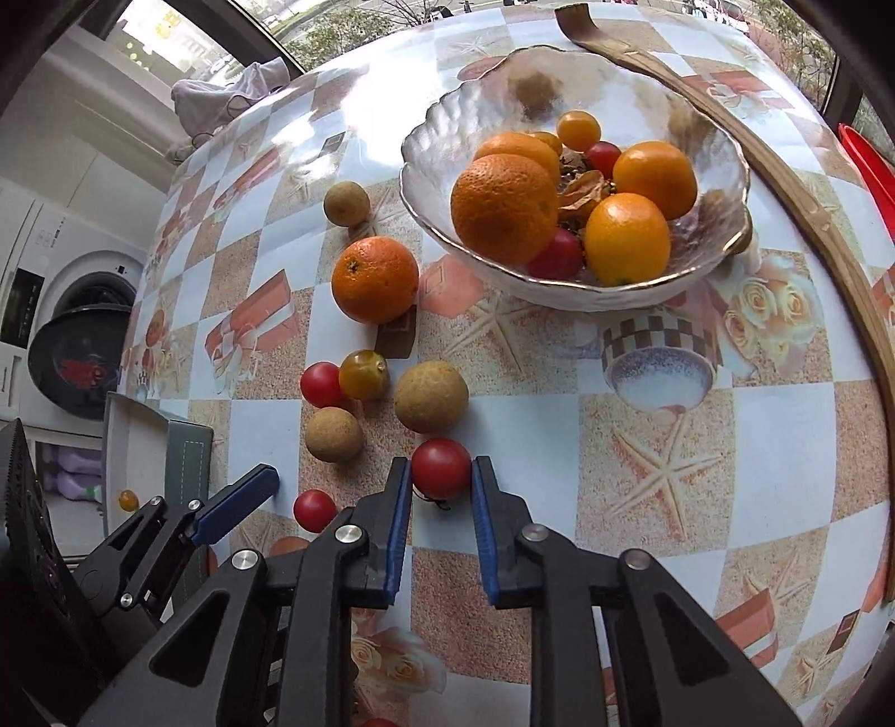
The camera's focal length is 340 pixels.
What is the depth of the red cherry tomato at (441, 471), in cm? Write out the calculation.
True size ≈ 2.2 cm
Opposite edges: (441, 438), (441, 499)
Apparent size = 499 - 438 = 61 px
Distance from the camera = focal length * true size / apparent size = 340 * 2.2 / 61 = 12.3 cm
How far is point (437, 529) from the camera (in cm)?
13.1
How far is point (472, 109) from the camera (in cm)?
11.8
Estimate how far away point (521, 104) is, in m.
0.122
